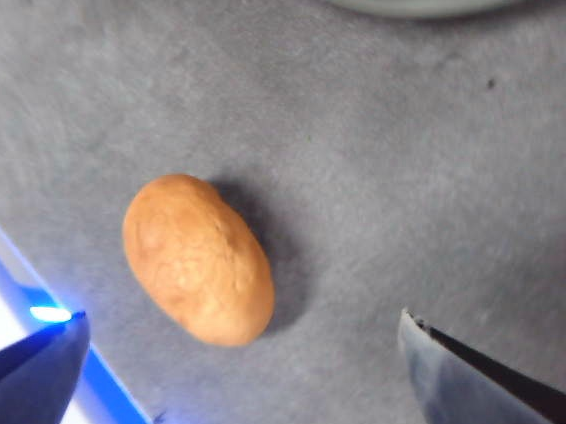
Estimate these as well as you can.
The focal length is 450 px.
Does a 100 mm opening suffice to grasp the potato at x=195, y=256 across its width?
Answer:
Yes
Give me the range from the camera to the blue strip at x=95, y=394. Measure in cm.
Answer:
Around 8.3 cm
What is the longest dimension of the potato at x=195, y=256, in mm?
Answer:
Around 91 mm
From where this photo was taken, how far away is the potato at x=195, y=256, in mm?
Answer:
Around 204 mm
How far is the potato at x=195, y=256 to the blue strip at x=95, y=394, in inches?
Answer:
Around 4.8 in
